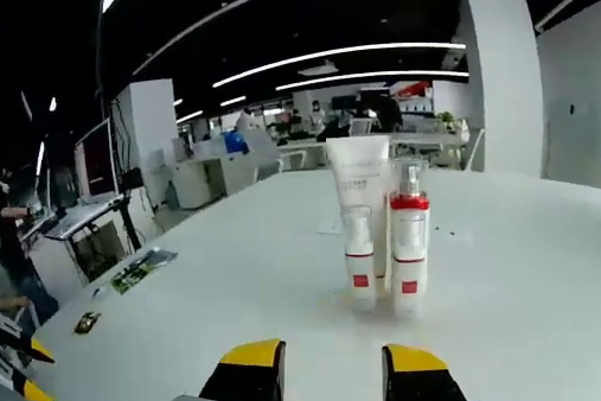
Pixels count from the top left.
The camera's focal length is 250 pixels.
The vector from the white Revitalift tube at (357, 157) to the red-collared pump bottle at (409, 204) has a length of 66 mm.
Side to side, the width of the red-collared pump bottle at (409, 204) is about 34 mm.
